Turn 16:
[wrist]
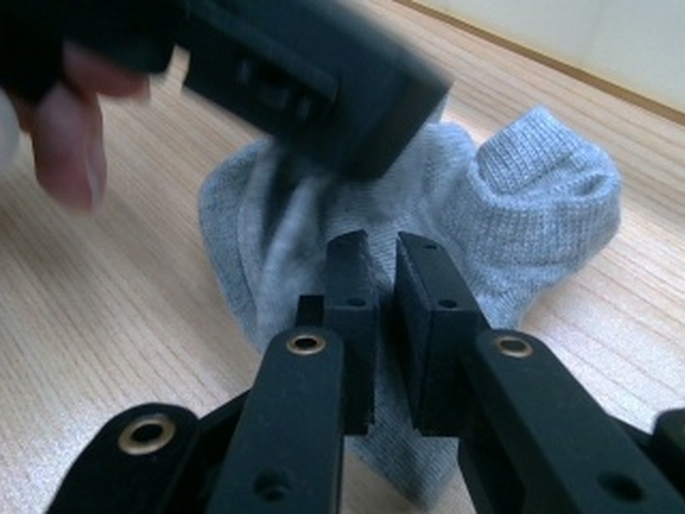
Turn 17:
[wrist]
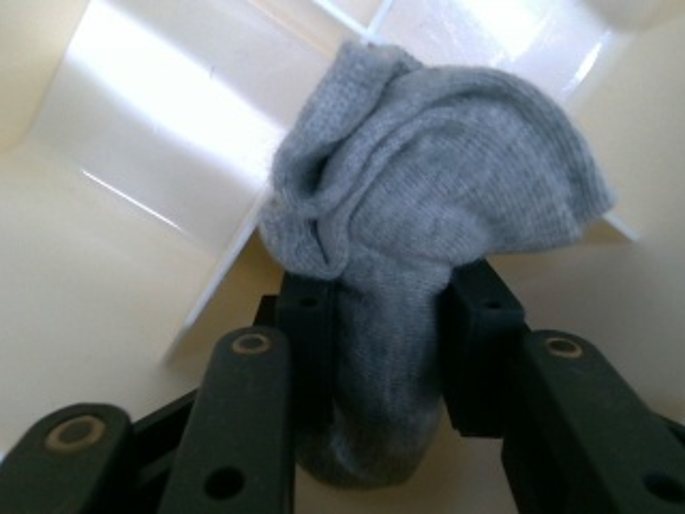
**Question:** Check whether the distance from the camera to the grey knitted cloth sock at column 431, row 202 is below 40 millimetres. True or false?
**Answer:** False.

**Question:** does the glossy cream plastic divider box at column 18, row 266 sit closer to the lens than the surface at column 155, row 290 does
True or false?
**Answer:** True.

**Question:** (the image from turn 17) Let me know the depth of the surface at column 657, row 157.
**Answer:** ~88 millimetres.

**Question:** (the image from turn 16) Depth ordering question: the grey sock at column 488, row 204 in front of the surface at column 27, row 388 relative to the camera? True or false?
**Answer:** True.

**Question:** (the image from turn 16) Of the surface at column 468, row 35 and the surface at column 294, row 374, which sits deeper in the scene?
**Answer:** The surface at column 468, row 35.

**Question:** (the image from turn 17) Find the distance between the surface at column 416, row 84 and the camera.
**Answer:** ~69 millimetres.

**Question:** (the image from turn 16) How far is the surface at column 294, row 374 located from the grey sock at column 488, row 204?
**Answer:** ~51 millimetres.

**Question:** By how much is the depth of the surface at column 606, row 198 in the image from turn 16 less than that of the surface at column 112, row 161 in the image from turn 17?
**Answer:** 33 millimetres.

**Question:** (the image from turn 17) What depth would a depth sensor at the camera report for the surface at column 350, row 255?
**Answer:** ~80 millimetres.

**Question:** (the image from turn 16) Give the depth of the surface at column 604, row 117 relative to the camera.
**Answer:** ~154 millimetres.

